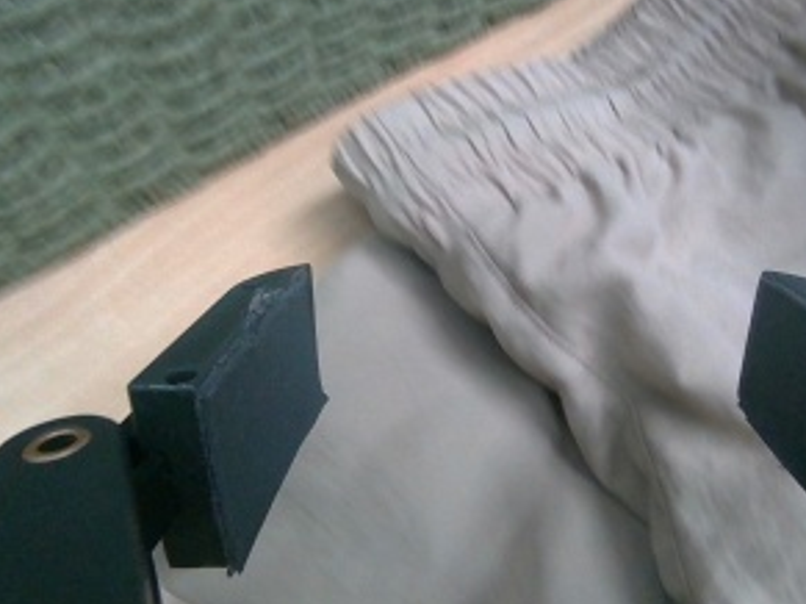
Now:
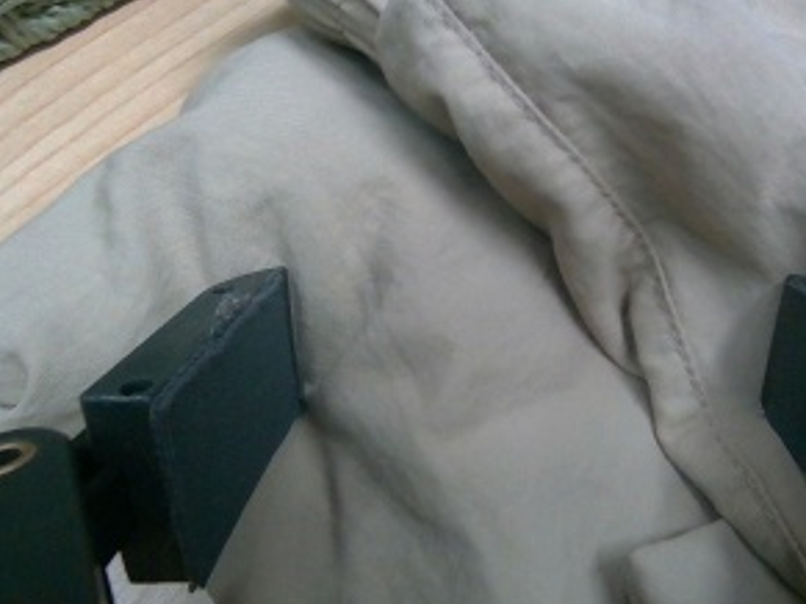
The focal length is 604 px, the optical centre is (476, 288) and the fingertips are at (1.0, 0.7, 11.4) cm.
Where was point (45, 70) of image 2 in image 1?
[176, 224]
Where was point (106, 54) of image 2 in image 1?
[217, 211]
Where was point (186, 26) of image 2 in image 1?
[276, 191]
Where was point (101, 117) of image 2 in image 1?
[217, 266]
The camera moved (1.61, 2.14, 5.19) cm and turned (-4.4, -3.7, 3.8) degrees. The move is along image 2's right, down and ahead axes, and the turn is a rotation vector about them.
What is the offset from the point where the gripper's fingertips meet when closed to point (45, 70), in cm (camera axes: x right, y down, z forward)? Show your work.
Same point in image 1: (176, 224)
Lens distortion: small
Without the rotation = (176, 224) rotated by (4.4, 3.7, -3.8) degrees = (216, 198)
Parallax in x = 216 - 45 = 171 px
Pixels from centre = 216 - 476 = -260 px
Depth = (focal length * move right - pixels from centre * move ahead) / parallax = (604 * 1.61 - (-260) * 5.19) / 171 = (972.44 - (-1349.4)) / 171 = 2321.84 / 171 = 13.6 cm
Right of the camera = (x - centre x) * depth / focal length = (45 - 476) * 13.6 / 604 = -9.7 cm
Down from the camera = (y - centre y) * depth / focal length = (70 - 288) * 13.6 / 604 = -4.9 cm
Offset = (right, down, depth) - fingertips = (-9.7, -4.9, 13.6) - (1.0, 0.7, 11.4) = (-10.7, -5.6, 2.2) cm
Between the fingers? no
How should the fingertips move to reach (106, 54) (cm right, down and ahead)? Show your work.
Same point in image 1: (217, 211)
Lens distortion: small
Without the rotation = (217, 211) rotated by (4.4, 3.7, -3.8) degrees = (253, 182)
Parallax in x = 253 - 106 = 147 px
Pixels from centre = 253 - 476 = -223 px
Depth = (focal length * move right - pixels from centre * move ahead) / parallax = (604 * 1.61 - (-223) * 5.19) / 147 = (972.44 - (-1157.37)) / 147 = 2129.81 / 147 = 14.5 cm
Right of the camera = (x - centre x) * depth / focal length = (106 - 476) * 14.5 / 604 = -8.9 cm
Down from the camera = (y - centre y) * depth / focal length = (54 - 288) * 14.5 / 604 = -5.6 cm
Offset = (right, down, depth) - fingertips = (-8.9, -5.6, 14.5) - (1.0, 0.7, 11.4) = (-9.9, -6.3, 3.1) cm
Between the fingers? no
